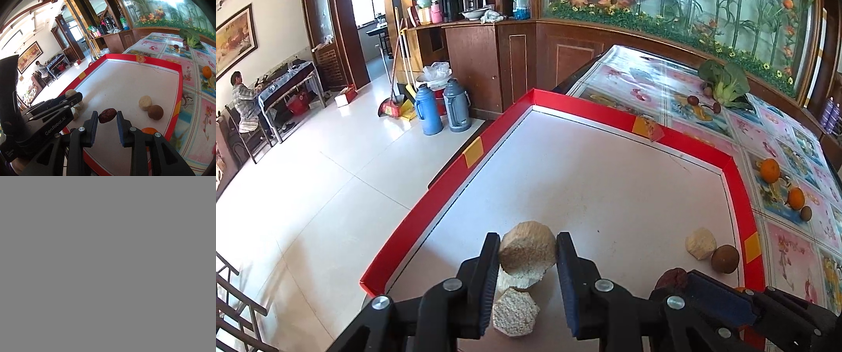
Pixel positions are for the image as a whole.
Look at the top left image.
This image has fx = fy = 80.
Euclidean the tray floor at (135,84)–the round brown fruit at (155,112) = 89 millimeters
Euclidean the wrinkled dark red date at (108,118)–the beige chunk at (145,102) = 67 millimeters
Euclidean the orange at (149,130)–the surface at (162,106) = 62 millimeters
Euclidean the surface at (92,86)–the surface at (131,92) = 109 millimeters
